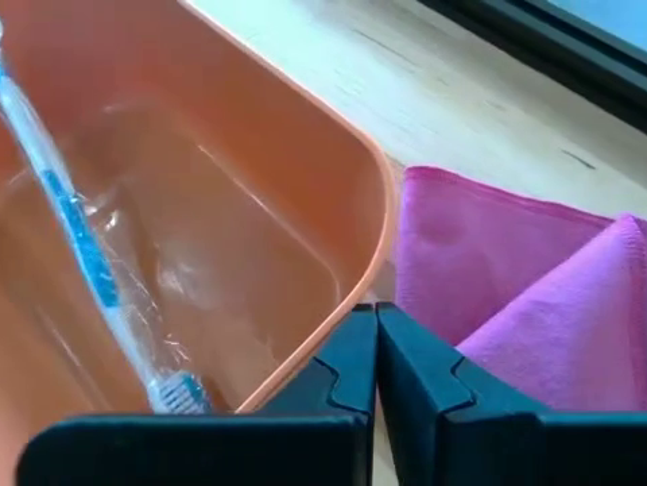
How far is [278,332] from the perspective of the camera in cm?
16.6

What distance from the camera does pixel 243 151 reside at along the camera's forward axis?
18.5 centimetres

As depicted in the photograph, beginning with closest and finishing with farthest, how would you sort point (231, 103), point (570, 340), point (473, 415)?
point (473, 415)
point (570, 340)
point (231, 103)

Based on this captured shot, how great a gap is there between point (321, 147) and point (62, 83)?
5.83 inches

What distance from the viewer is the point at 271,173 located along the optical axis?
0.177m

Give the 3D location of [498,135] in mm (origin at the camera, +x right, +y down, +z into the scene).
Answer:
(81, -49, 198)

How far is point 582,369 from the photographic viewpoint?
0.138 meters

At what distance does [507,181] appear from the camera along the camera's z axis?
0.613ft

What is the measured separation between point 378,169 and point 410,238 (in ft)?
0.197

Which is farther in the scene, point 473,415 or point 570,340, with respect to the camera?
point 570,340

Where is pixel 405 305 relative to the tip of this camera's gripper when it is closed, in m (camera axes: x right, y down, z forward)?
(0.016, 0.005, 0.054)

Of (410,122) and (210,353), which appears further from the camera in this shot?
(410,122)

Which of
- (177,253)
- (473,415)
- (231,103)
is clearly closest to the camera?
(473,415)

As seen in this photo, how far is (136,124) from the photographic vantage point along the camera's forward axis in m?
0.216

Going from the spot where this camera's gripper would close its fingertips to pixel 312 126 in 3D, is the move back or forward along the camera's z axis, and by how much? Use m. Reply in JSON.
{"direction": "forward", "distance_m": 0.022}

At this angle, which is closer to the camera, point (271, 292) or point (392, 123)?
point (271, 292)

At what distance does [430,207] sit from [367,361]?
0.363ft

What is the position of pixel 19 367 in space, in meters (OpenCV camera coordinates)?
(-0.114, 0.047, 0.166)

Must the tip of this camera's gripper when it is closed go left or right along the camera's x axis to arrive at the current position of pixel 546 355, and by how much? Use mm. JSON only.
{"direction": "right", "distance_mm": 58}

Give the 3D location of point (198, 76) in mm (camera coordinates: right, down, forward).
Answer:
(-49, -65, 172)

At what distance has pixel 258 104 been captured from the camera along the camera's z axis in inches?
5.88

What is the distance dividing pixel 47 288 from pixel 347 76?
170mm

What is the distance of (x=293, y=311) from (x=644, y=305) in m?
0.125

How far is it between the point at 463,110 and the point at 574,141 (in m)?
0.052

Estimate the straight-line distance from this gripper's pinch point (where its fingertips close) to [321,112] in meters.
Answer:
0.058

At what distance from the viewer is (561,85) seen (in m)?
0.201

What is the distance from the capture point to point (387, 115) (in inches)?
8.23
